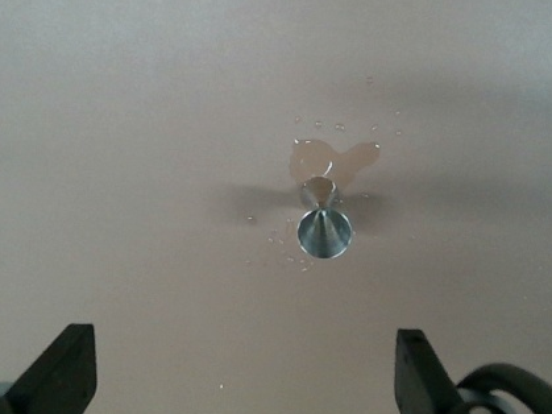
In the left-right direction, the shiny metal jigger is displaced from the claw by 2.0 in to the right.
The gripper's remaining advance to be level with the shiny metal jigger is 11.5 in.
